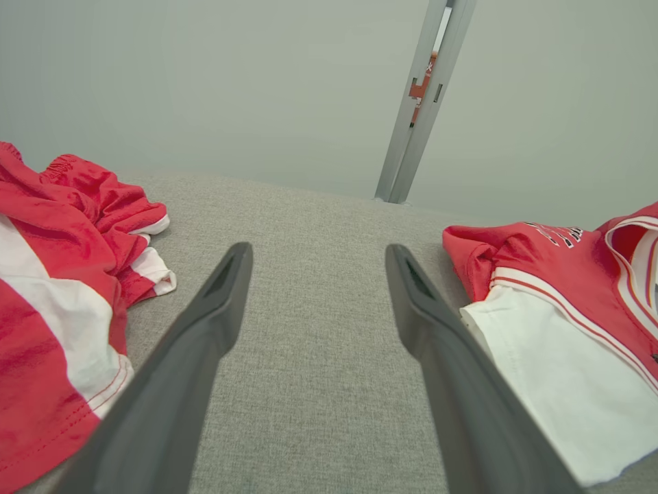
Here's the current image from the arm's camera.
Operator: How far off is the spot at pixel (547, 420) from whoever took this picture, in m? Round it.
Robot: Its depth is about 0.21 meters.
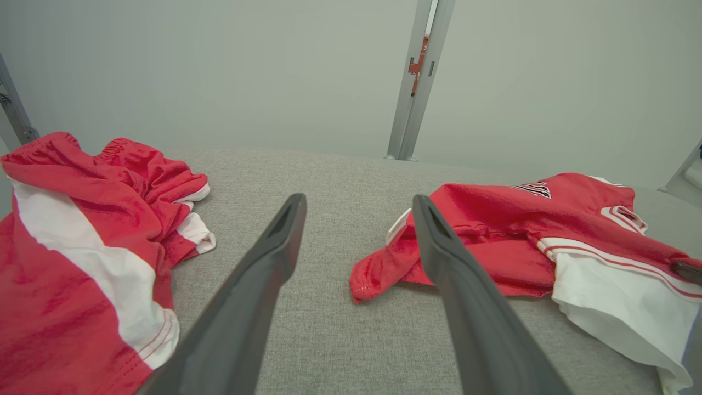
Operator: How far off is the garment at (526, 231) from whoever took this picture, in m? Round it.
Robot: Its depth is about 0.26 meters.
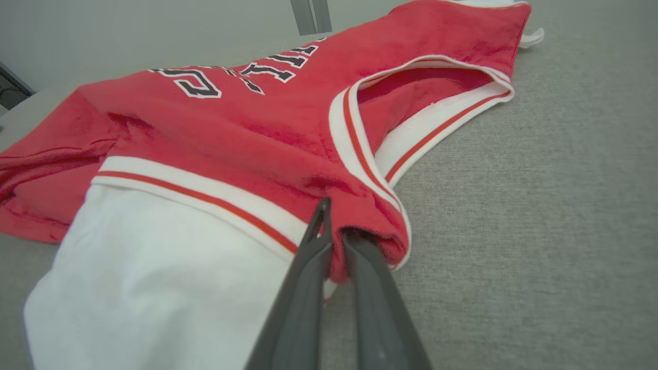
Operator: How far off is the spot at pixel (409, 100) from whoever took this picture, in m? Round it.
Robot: Its depth is about 0.15 meters.
